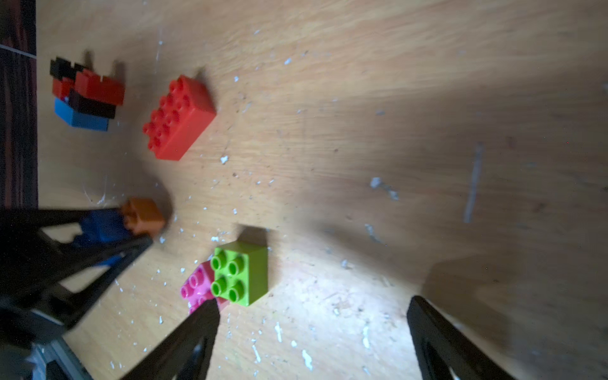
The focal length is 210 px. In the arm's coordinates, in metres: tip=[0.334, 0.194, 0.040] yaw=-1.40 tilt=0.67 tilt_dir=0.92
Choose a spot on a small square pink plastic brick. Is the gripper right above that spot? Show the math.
Small square pink plastic brick: at (195, 290)
Where the gripper would land: (335, 281)
Gap right in the image: about -0.104 m
Gap up in the image: about -0.021 m
Image right, in the arm's axes = (cos(yaw), sin(yaw)) = (cos(-1.40), sin(-1.40)) = (0.170, -0.985)
Image up, in the arm's axes = (-sin(yaw), cos(yaw)) = (0.985, 0.170)
Move = gap right * image right + gap up * image up = -0.104 * (0.170, -0.985) + (-0.021) * (0.985, 0.170) = (-0.038, 0.099) m
New position = tip + move = (0.334, 0.194) + (-0.038, 0.099) = (0.296, 0.293) m
Distance to move = sqrt((-0.038)^2 + 0.099^2) = 0.106 m
Lined up (within 0.02 m)? 0.106 >= 0.02, so no
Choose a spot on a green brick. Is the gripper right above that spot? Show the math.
Green brick: at (243, 284)
Where the gripper would land: (335, 281)
Gap right in the image: about -0.054 m
Gap up in the image: about -0.006 m
Image right, in the arm's axes = (cos(yaw), sin(yaw)) = (cos(-1.40), sin(-1.40)) = (0.170, -0.985)
Image up, in the arm's axes = (-sin(yaw), cos(yaw)) = (0.985, 0.170)
Move = gap right * image right + gap up * image up = -0.054 * (0.170, -0.985) + (-0.006) * (0.985, 0.170) = (-0.015, 0.052) m
New position = tip + move = (0.334, 0.194) + (-0.015, 0.052) = (0.319, 0.246) m
Distance to move = sqrt((-0.015)^2 + 0.052^2) = 0.054 m
Lined up (within 0.02 m)? 0.054 >= 0.02, so no
